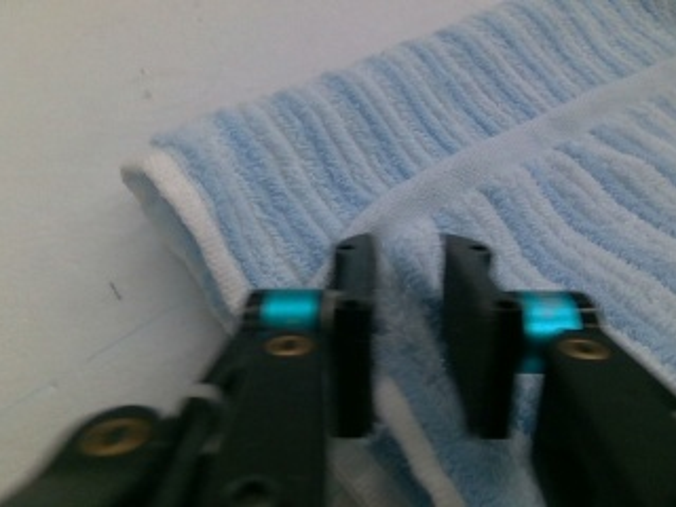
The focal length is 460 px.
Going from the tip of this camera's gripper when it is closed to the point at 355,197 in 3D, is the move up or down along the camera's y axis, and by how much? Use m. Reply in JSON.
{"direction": "up", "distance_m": 0.021}

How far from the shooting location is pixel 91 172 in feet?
0.441

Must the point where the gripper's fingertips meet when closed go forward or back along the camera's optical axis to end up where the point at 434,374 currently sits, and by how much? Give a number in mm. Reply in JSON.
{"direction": "back", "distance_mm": 21}

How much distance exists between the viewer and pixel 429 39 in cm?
16.3

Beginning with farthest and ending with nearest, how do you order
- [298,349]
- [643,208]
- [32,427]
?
[643,208]
[32,427]
[298,349]

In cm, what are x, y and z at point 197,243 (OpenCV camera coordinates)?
(-2.8, -0.2, 9.3)

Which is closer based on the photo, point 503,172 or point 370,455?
point 370,455

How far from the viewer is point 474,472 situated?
8.3 cm

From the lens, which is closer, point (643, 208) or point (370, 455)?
point (370, 455)

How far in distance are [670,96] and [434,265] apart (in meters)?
0.137

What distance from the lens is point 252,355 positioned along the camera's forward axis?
0.066 meters

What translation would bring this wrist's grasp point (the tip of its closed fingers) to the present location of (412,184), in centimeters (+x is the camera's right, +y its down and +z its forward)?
(0.4, -2.5, 0.5)

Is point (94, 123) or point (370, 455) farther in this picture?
point (94, 123)

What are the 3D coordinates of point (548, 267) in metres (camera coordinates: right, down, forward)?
(0.050, 0.003, 0.107)

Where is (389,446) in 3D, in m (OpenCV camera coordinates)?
(0.010, 0.036, 0.085)

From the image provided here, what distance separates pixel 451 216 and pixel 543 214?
0.026 meters

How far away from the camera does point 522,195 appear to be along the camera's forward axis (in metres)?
0.123

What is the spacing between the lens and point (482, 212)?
0.384 feet

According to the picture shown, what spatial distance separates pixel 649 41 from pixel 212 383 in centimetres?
21.6

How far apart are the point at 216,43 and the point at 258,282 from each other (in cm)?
11.8

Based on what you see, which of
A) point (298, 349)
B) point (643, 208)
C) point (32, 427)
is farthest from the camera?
point (643, 208)

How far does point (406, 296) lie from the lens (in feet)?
0.324

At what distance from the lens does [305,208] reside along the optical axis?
10.5 cm

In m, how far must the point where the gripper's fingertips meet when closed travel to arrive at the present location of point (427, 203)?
0.021

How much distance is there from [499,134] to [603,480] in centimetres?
11.2

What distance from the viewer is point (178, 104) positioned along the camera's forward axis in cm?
15.3
